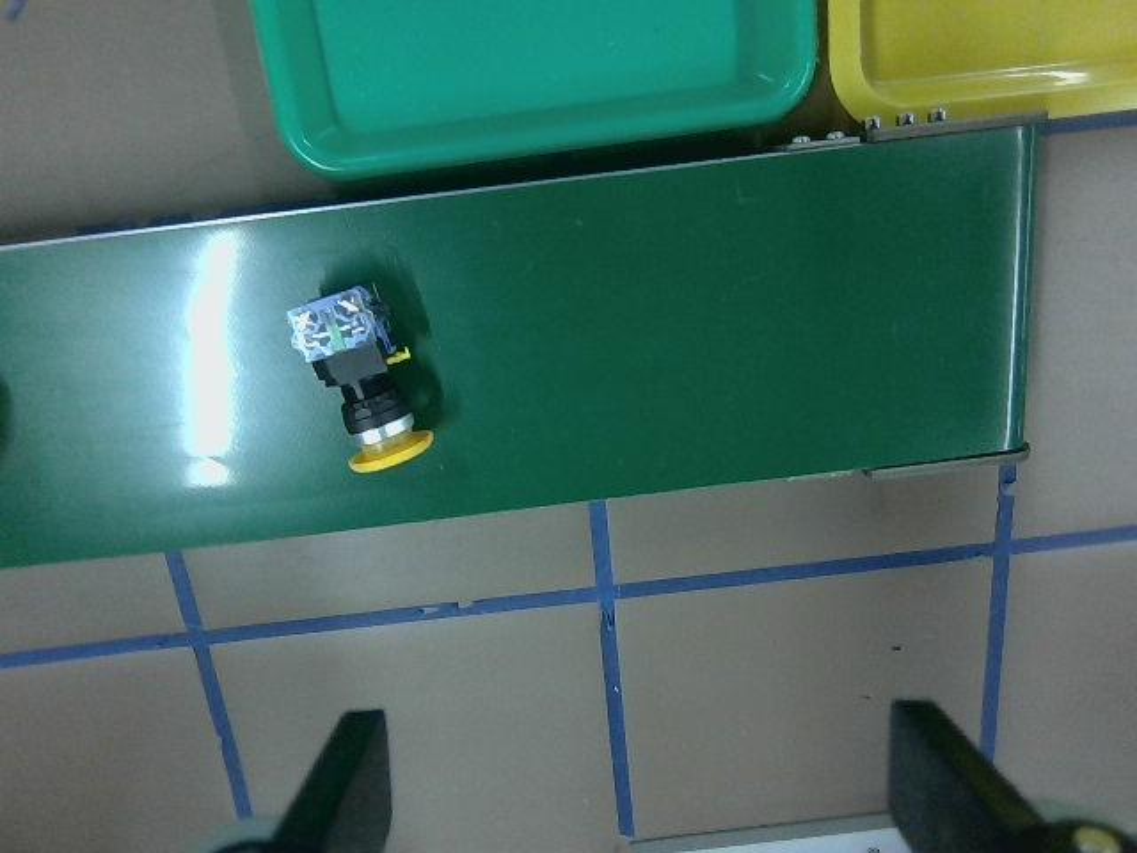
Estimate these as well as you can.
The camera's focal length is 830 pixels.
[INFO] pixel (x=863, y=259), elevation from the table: 7.2 cm
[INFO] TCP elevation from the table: 30.4 cm
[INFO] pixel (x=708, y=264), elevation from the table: 7.1 cm
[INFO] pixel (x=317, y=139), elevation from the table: 2.0 cm
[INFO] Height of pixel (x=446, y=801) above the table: 0.0 cm
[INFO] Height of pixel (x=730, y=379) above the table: 7.2 cm
